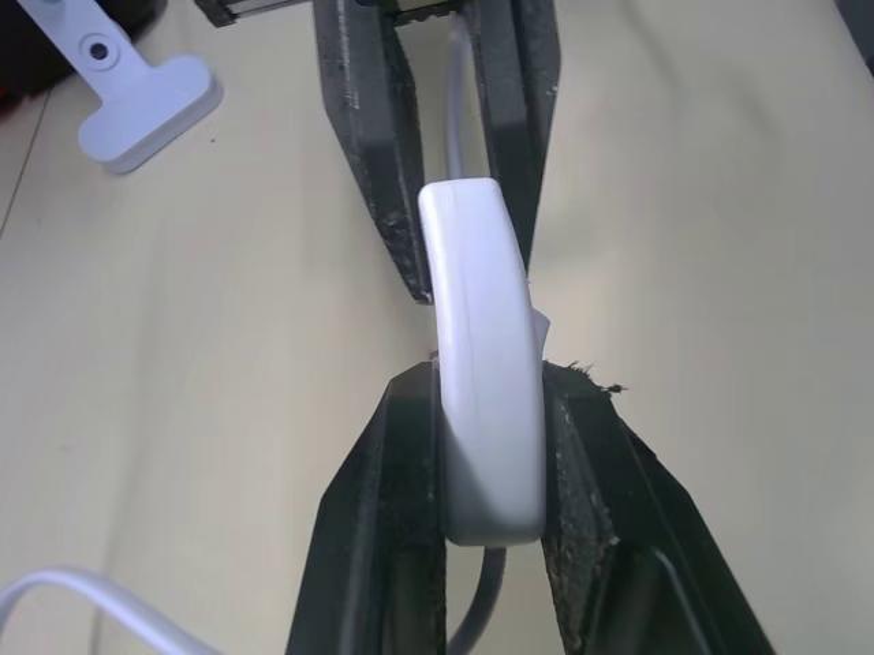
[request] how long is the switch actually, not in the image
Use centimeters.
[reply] 5.5 centimetres
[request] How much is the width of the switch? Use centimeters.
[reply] 1.4 centimetres
